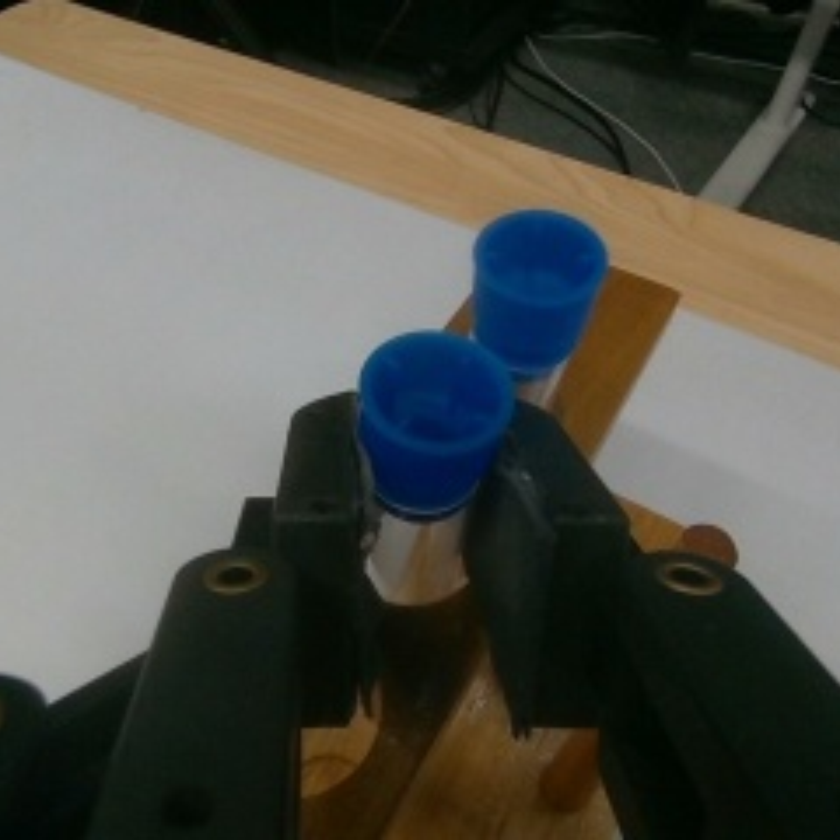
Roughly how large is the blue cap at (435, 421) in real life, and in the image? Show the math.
Real span ≈ 2.1 cm
Edges: (435, 334), (435, 516)
Span in the image = 516 - 334 = 182 px
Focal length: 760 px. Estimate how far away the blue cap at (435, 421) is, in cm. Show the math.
Depth = focal length × real span / span in the image = 760 × 2.1 / 182 = 8.8 cm
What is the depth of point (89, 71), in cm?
43.5
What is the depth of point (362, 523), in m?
0.081
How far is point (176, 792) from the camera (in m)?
0.048
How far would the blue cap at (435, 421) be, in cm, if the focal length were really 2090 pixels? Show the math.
Depth = focal length × real span / span in the image = 2090 × 2.1 / 182 = 24.1 cm
